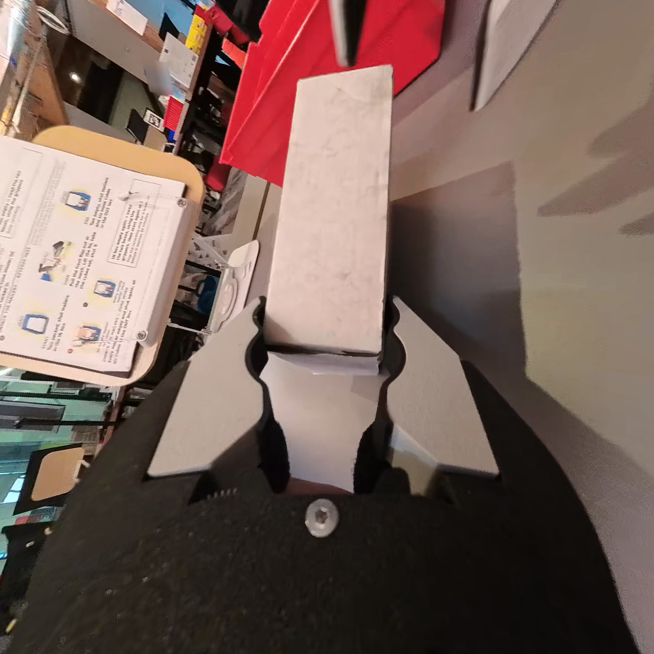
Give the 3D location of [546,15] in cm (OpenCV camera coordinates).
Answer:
(6.0, -8.5, 7.5)

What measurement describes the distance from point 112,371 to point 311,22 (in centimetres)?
43.3

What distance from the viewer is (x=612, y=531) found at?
0.104 meters

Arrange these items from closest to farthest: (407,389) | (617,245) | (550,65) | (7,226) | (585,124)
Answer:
(407,389) < (617,245) < (585,124) < (550,65) < (7,226)

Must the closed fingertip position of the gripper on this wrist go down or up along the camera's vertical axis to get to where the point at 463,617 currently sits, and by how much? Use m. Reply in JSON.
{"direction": "down", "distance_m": 0.056}

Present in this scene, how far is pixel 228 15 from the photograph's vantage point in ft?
6.322

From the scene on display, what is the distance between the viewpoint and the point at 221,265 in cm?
54.5

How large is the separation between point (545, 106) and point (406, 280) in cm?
12.4

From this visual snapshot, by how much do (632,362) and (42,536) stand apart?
2261 mm

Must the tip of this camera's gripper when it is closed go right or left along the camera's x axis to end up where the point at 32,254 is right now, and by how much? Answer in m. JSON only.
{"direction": "left", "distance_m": 0.396}

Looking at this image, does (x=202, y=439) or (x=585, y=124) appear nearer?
(x=202, y=439)

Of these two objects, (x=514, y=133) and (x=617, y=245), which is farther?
(x=514, y=133)

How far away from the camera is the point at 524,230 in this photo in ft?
0.501

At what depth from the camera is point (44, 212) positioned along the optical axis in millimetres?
375

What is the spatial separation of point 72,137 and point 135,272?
21.7 centimetres

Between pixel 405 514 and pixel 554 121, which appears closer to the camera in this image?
pixel 405 514

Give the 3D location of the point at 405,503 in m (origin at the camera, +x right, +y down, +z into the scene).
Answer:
(0.015, 0.033, 0.052)

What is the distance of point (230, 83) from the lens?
4284 mm

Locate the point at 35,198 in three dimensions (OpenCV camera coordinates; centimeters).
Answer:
(-39.9, -17.7, 37.6)

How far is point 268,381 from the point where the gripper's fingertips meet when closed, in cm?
22.1

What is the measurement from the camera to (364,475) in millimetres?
195

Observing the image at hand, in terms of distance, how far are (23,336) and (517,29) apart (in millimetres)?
540

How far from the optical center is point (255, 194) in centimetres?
57.4

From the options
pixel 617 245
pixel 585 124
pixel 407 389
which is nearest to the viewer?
pixel 407 389

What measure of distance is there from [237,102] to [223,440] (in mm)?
506

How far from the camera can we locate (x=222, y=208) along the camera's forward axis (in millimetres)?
3945

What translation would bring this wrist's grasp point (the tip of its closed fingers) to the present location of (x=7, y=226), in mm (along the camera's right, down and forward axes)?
(-429, -120, 216)
